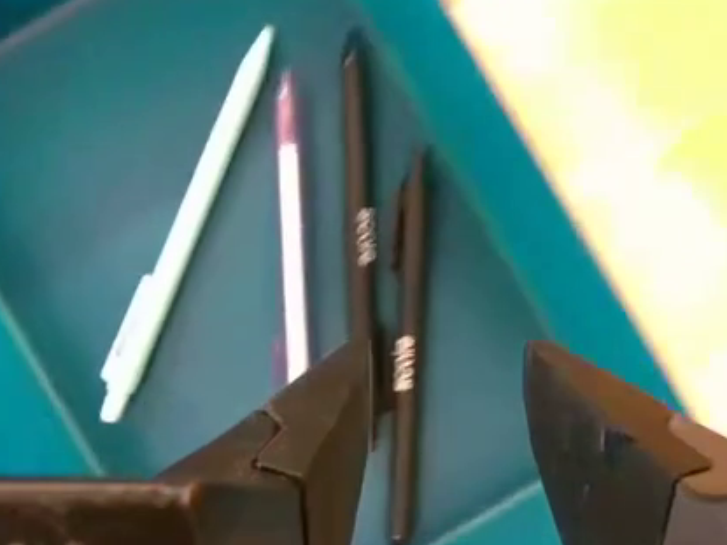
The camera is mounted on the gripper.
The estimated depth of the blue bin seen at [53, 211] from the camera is 8 inches.
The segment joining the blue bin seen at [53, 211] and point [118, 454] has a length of 4 inches.
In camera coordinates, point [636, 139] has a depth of 8 inches.
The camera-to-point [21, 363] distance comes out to 8 inches.
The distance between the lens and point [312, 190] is 8 inches.
